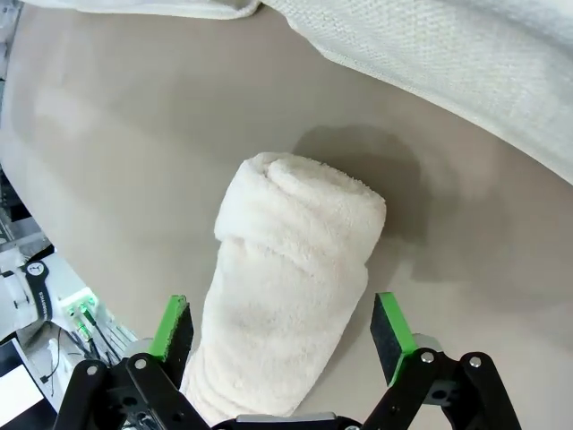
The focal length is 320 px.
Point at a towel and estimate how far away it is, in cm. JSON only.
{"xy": [295, 279], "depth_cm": 12.8}
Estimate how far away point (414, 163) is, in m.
0.16
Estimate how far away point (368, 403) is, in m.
0.20
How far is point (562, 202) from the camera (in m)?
0.12
